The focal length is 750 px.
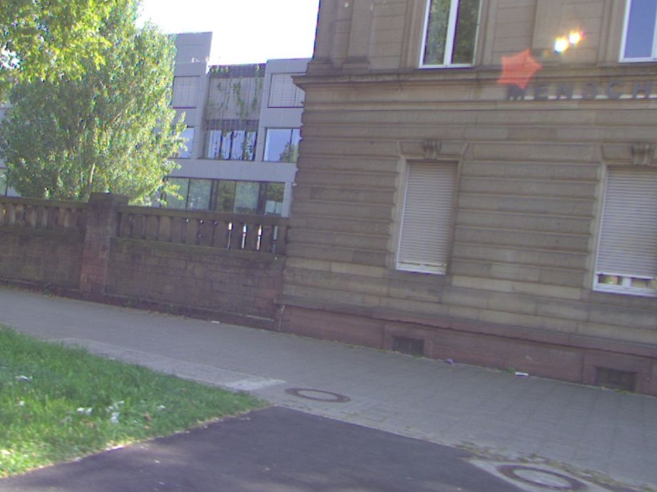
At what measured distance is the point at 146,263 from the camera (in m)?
17.3

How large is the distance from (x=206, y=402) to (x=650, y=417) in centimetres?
671

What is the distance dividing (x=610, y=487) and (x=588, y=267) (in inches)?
301

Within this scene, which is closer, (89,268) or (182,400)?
(182,400)

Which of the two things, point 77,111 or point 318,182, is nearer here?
point 318,182

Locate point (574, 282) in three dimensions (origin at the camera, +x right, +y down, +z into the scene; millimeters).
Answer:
(4141, 634, 14149)

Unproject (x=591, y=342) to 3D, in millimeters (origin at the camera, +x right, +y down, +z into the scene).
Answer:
(4344, 1600, 13891)

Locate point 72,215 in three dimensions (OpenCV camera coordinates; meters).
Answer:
(-6.45, -0.78, 18.26)

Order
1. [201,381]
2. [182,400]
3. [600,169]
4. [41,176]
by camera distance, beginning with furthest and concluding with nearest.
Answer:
[41,176]
[600,169]
[201,381]
[182,400]

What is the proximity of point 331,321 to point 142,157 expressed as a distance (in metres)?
21.7

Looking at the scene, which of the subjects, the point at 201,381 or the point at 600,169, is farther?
the point at 600,169

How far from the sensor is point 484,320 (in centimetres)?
1462

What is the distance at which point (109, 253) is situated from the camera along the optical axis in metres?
17.6

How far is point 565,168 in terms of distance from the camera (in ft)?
47.1

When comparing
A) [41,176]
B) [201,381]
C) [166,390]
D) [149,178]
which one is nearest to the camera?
[166,390]

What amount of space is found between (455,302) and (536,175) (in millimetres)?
2610

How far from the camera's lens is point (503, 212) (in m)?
14.7

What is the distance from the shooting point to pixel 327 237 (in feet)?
51.6

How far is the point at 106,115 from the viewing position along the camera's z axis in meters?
34.2

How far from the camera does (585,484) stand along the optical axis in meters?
6.89

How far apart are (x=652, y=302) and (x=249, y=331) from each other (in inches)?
277

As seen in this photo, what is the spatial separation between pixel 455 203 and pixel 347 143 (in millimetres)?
2442

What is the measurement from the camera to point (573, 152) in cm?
1434
